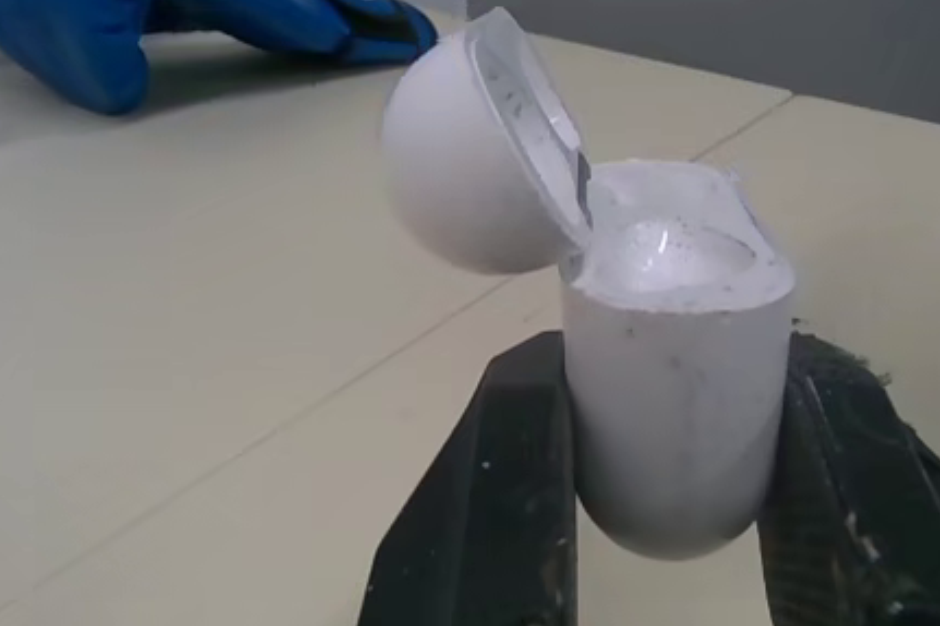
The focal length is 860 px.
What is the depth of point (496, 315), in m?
0.33
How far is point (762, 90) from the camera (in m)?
0.72
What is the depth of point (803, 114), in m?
0.67
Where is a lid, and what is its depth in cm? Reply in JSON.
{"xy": [487, 166], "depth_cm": 6.6}
